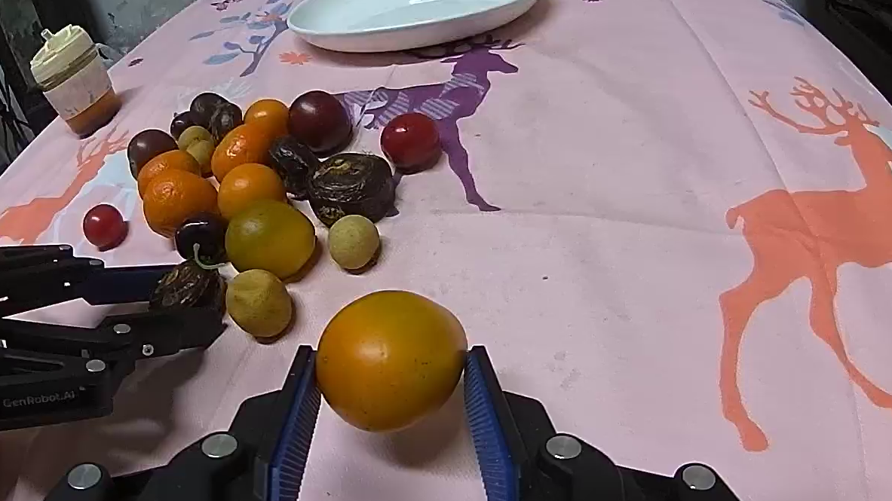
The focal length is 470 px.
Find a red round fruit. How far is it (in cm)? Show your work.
Pixel: (409, 138)
Edge pixels: (383, 150), (438, 132)
Size in pixels = √((438 - 383)² + (150 - 132)²) = 58 px
Real size ≈ 3.1 cm
Depth = focal length × real size / size in pixels = 470 × 3.1 / 58 = 25.1 cm
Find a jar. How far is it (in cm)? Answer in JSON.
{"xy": [70, 70], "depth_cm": 39.2}
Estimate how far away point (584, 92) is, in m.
0.267
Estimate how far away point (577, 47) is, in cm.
31.3
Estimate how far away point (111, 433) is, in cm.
16.7
